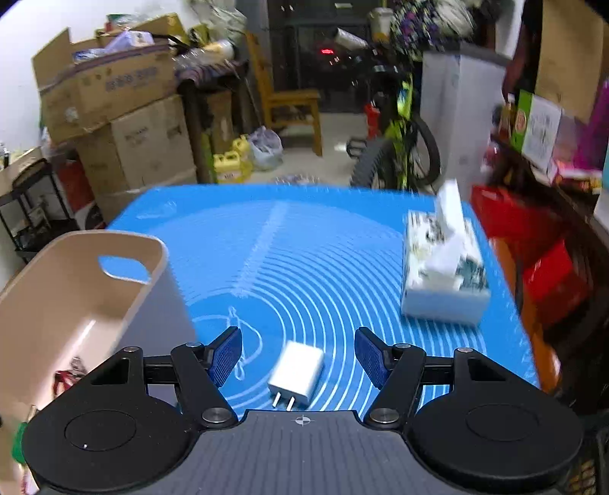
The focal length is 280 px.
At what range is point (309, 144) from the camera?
2053mm

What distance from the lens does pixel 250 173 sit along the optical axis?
1601 millimetres

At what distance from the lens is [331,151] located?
6.297 feet

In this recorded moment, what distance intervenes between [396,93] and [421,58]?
1053 mm

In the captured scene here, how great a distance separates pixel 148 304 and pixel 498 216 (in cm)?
97.6

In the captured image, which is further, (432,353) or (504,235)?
(504,235)

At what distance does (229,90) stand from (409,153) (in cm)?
115.1

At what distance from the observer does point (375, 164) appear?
571 millimetres

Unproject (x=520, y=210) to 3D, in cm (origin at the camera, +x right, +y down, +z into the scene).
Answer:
(70.8, -18.6, 71.0)

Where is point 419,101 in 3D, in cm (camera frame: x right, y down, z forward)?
(75.3, -106.9, 148.9)

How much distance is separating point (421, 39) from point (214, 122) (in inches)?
44.12

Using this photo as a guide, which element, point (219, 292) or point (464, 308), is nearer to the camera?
point (464, 308)

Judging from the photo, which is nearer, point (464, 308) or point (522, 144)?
point (464, 308)

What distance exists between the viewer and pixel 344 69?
7.914 ft

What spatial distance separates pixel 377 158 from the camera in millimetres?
578

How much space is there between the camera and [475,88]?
2.900ft

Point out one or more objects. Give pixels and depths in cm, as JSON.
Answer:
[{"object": "tissue box", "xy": [442, 274], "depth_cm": 25.2}, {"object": "wooden chair", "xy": [293, 96], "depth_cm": 161.1}, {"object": "bin", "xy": [76, 244], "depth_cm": 24.4}, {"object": "white plug charger", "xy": [299, 371], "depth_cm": 22.4}, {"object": "bicycle", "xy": [404, 152], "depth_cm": 76.2}, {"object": "blue mat", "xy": [305, 248], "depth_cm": 38.5}]

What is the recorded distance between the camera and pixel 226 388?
0.782 ft
